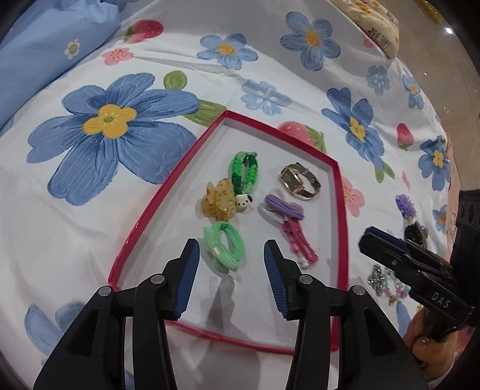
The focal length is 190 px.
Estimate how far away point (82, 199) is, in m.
0.141
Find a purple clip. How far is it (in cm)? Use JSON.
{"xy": [275, 203], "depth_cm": 19.9}
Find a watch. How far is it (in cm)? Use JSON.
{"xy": [289, 176], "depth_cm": 23.7}
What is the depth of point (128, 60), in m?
0.274
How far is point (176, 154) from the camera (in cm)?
21.1
